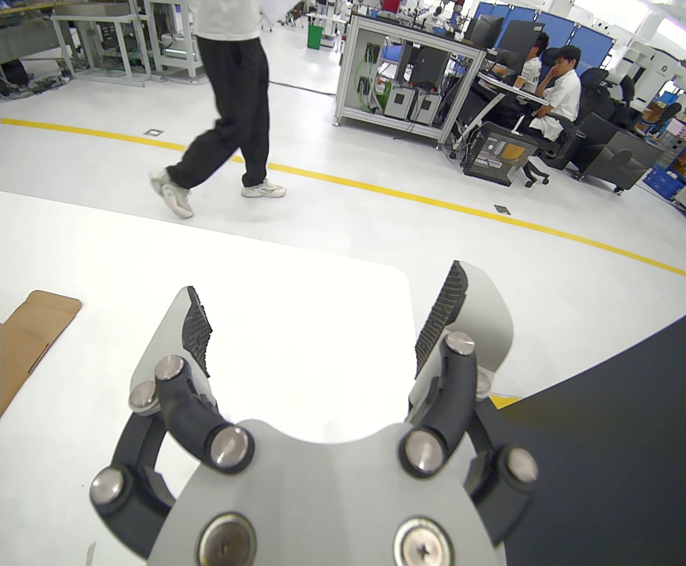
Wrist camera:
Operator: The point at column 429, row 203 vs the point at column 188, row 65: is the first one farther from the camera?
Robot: Nope
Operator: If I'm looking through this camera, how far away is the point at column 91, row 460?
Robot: 0.22 m
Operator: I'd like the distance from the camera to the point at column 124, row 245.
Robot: 0.40 m
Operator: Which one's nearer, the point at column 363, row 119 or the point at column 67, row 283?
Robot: The point at column 67, row 283
